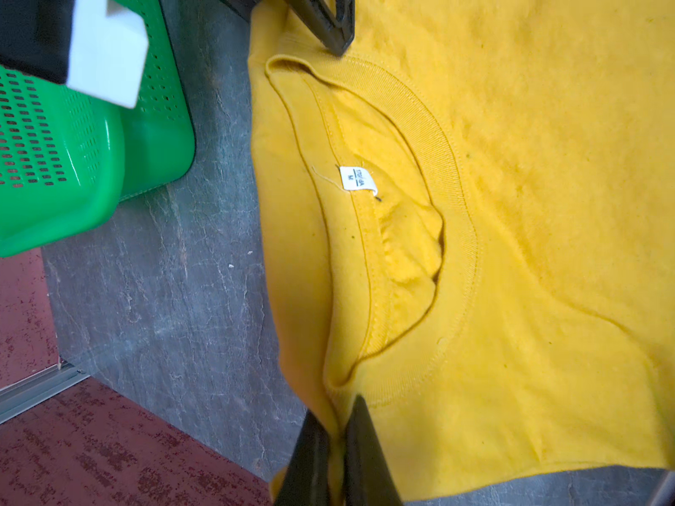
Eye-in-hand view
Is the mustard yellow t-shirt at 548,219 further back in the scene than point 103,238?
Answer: No.
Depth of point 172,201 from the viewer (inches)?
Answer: 11.5 inches.
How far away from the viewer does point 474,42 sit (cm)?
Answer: 15.1 centimeters.
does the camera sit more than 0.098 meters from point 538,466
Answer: Yes.
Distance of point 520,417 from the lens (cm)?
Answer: 16.0 centimeters.
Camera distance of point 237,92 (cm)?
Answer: 23.6 centimeters.
